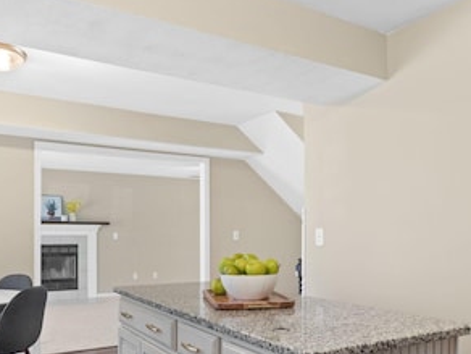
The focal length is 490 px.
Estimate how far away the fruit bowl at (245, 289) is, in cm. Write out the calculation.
Edge pixels: (220, 279), (277, 279)
Physical span ~ 23.3 cm
Span in the image = 277 - 220 = 57 px
Depth = focal length * physical span / span in the image = 490 * 23.3 / 57 = 200.3 cm
